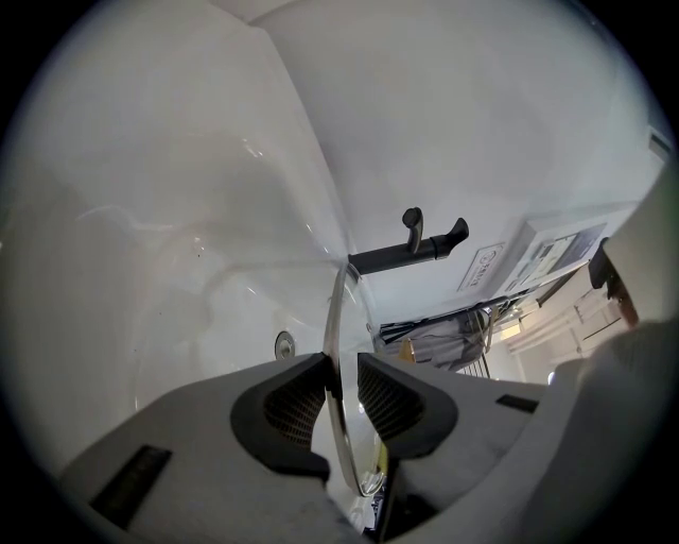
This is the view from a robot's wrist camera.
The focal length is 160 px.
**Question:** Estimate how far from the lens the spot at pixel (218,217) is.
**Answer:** 122 mm from the camera.

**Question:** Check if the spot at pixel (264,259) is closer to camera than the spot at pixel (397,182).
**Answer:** Yes

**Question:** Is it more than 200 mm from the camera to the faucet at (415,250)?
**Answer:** Yes

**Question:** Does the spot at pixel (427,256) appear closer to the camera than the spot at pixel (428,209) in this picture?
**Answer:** Yes

